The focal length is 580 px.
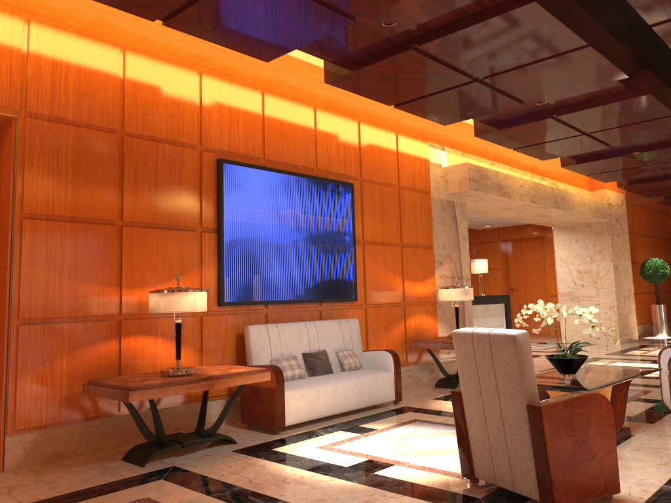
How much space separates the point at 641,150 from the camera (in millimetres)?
9051

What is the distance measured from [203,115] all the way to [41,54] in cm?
153

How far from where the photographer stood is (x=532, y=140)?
811 centimetres

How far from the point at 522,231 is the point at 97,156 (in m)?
13.2

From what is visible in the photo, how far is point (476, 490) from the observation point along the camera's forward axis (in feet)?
11.4

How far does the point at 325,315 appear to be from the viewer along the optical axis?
6674mm

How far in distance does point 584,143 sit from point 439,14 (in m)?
4.71

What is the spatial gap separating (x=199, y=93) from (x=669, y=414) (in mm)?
5412

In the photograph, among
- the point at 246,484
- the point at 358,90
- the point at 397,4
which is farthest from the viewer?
the point at 358,90

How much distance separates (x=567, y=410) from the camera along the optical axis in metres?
3.11

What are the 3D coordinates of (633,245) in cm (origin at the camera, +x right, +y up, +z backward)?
(791, -45, -1539)

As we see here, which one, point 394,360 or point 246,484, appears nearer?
point 246,484

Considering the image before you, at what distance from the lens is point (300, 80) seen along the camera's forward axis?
6.82 meters

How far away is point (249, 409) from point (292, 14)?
3432 millimetres

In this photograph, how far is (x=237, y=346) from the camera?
5.73 m

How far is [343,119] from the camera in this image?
727 centimetres

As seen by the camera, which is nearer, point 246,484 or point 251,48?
point 246,484

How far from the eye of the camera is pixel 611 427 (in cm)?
325

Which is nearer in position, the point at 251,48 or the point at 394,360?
the point at 251,48

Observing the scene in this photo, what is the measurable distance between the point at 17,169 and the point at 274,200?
252 centimetres

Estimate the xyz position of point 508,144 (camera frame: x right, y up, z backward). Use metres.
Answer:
(2.47, 1.20, -8.28)

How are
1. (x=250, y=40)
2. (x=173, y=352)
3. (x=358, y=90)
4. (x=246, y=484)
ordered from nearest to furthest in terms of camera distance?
(x=246, y=484)
(x=250, y=40)
(x=173, y=352)
(x=358, y=90)

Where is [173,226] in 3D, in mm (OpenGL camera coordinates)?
(-1496, 12, -5378)
